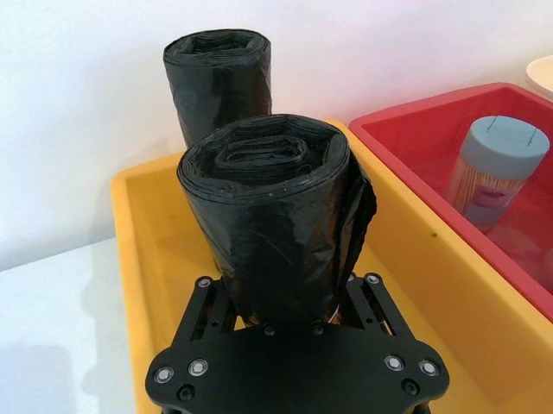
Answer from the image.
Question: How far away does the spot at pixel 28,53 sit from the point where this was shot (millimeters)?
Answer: Estimated at 186 millimeters.

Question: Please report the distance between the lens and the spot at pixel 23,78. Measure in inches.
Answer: 7.6 inches or so.

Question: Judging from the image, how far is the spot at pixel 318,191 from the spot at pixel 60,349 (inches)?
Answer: Around 9.0 inches, point to point.

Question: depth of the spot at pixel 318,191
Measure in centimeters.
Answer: Estimated at 8.3 centimeters.

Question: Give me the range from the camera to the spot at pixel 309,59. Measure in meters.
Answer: It's 0.261 meters away.

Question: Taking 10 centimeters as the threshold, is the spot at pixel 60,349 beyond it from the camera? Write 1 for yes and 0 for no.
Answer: 1

